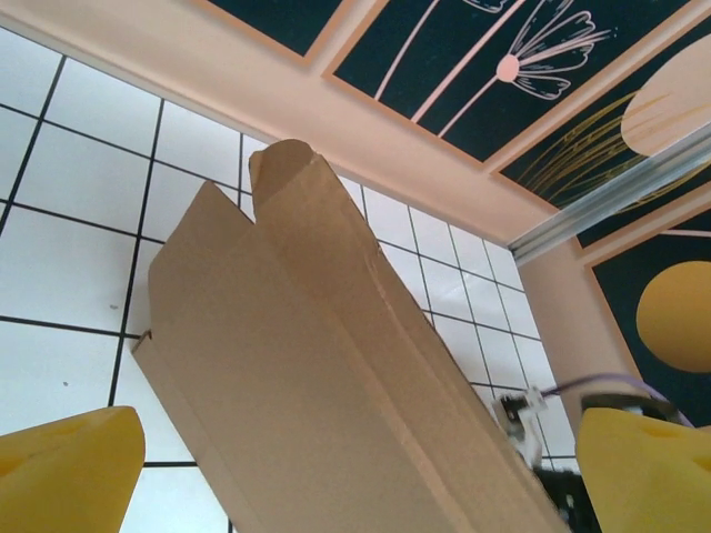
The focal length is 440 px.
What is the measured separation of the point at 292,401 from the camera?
24.1 centimetres

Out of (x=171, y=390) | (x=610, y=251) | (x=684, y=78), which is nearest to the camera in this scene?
(x=171, y=390)

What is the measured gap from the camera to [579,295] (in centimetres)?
84.4

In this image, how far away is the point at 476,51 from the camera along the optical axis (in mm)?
555

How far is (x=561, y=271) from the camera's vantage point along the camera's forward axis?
2.903 ft

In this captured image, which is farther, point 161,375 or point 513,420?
point 513,420

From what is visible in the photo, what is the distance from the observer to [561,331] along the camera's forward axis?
33.56 inches

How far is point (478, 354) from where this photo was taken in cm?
66.2

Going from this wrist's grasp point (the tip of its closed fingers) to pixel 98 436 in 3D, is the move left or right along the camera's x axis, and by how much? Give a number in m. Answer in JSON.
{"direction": "left", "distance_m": 0.048}

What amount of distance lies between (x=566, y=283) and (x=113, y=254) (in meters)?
0.801

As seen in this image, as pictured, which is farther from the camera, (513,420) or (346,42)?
(346,42)

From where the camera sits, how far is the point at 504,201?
0.825 m

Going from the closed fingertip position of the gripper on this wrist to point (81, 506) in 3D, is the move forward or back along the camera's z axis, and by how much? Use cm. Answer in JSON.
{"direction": "back", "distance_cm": 1.9}

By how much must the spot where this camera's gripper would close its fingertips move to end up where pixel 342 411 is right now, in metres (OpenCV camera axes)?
(-0.007, 0.037, 0.125)

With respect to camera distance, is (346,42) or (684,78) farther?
(684,78)

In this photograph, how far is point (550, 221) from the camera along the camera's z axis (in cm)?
89.2

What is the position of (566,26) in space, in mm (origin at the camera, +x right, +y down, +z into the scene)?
(263, -301, 538)

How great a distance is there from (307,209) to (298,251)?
2.1 cm

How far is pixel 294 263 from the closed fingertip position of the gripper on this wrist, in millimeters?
129

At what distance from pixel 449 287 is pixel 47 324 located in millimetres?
534

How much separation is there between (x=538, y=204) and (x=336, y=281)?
75.5 cm

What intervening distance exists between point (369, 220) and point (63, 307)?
41.0cm

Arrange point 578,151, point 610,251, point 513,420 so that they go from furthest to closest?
point 610,251
point 578,151
point 513,420

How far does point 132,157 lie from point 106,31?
0.154 meters

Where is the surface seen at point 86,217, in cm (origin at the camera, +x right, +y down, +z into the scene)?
(-23.9, -4.6, 38.9)

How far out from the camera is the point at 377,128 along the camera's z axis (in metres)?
0.639

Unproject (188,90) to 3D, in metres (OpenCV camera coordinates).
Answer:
(-0.206, -0.223, 0.544)
